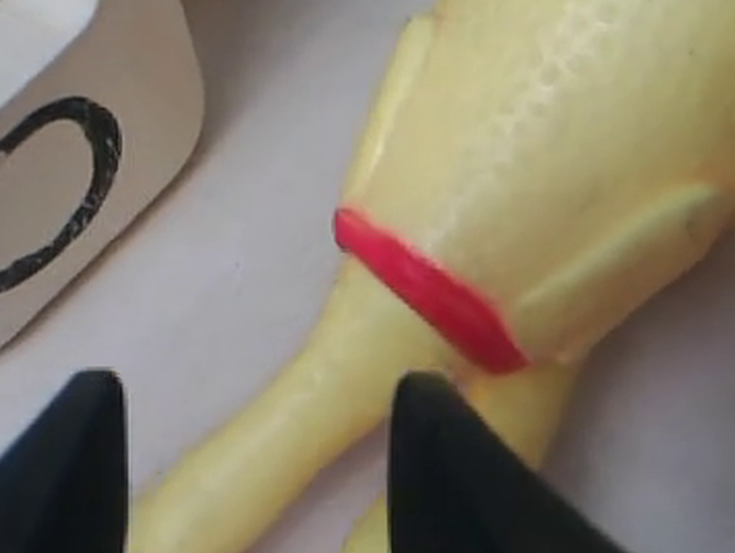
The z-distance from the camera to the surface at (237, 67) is 37 cm.
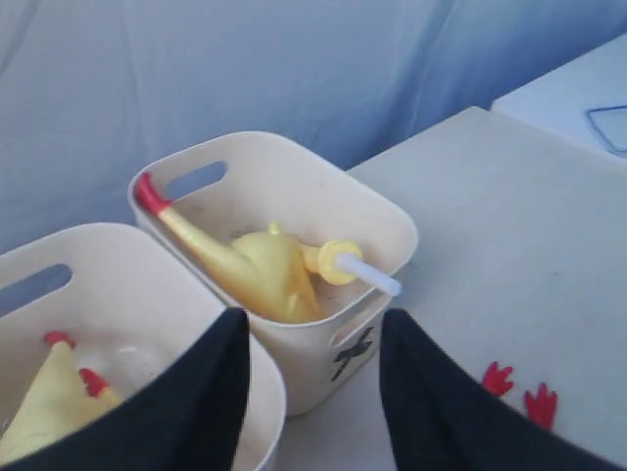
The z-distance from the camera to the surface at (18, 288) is 44 cm.
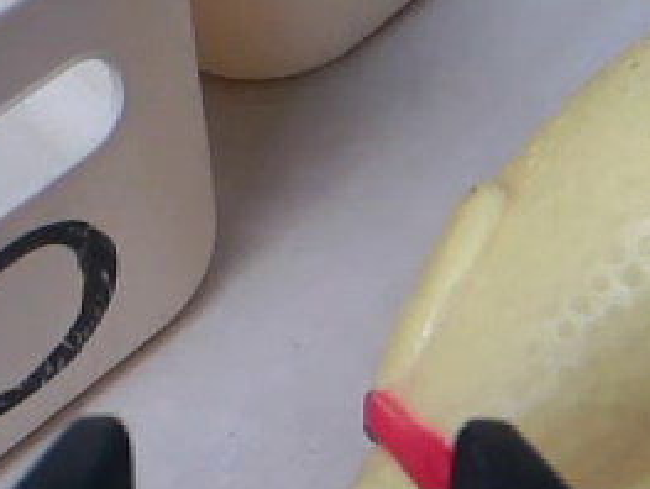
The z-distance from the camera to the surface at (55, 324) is 31 cm.
